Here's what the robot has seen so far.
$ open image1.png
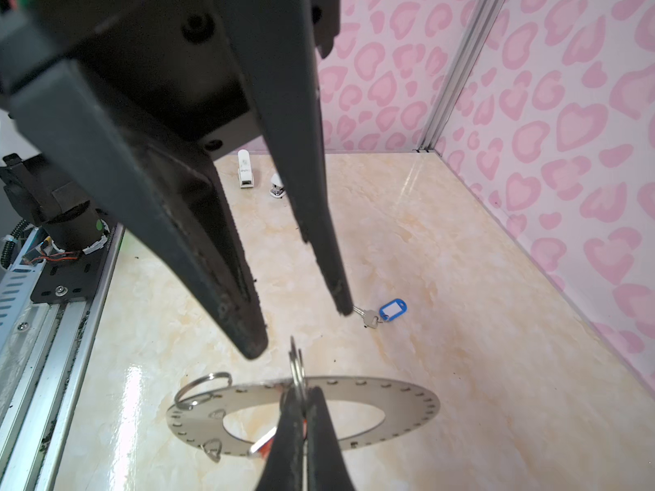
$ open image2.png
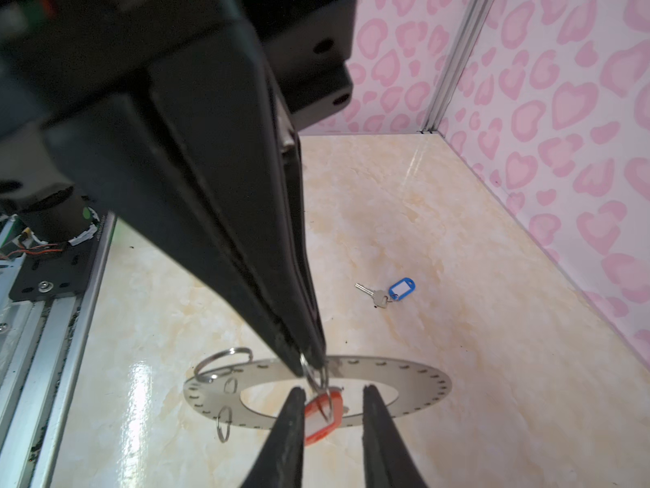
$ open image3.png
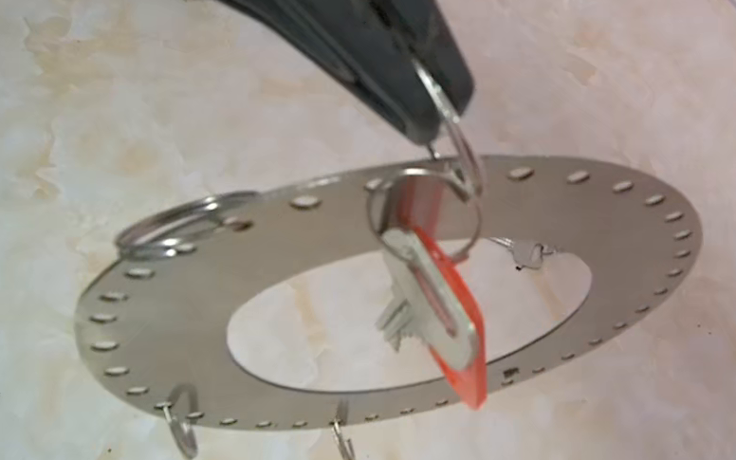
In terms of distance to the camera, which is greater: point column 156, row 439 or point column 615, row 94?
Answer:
Point column 615, row 94
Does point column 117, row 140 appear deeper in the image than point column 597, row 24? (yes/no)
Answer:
No
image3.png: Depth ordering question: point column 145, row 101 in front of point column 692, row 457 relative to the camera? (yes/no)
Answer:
No
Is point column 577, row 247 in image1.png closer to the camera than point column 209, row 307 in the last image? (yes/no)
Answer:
No
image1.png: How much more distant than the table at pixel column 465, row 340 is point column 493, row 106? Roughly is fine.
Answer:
9 in
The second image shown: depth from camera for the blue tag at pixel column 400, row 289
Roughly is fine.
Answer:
16 in
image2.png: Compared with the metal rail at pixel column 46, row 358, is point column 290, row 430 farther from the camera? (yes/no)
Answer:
No
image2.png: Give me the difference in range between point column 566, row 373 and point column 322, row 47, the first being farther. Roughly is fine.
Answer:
11 in
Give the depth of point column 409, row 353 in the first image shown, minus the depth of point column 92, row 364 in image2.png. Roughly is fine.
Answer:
3 in
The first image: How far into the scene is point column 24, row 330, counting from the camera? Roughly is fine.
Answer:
12 in
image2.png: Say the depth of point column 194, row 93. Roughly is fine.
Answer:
2 in
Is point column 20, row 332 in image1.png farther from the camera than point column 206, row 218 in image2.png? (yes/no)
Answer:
Yes
